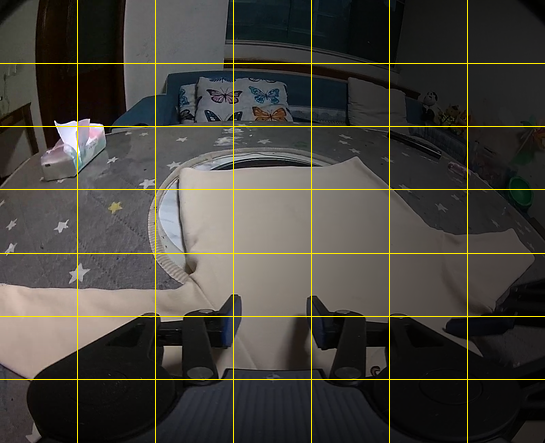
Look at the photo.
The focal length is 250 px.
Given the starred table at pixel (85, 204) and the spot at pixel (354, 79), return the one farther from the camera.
the spot at pixel (354, 79)
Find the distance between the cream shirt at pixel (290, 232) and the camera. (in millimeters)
252 mm
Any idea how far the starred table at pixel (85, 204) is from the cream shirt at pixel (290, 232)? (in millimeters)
262 mm
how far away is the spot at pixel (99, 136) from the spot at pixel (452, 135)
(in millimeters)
2378 mm
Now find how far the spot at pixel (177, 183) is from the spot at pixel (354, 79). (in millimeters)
1956 mm
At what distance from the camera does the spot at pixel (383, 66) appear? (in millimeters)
2217 mm
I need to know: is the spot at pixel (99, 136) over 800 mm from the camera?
no
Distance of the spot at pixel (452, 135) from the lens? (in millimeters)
1650 mm
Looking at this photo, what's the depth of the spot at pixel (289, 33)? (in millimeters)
1919 mm
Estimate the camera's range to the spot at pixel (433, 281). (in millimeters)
211 mm
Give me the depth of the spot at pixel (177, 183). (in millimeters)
312 mm
